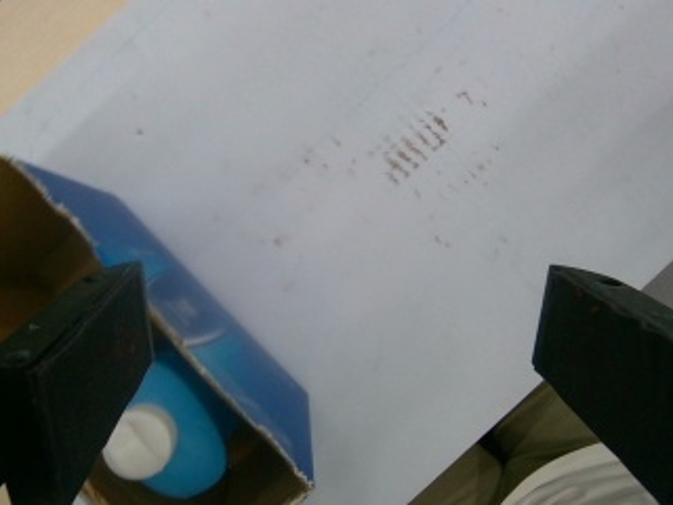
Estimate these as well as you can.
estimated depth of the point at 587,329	9 cm
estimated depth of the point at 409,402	42 cm
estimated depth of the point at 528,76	43 cm
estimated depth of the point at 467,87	42 cm
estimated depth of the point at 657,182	45 cm
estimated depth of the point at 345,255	41 cm
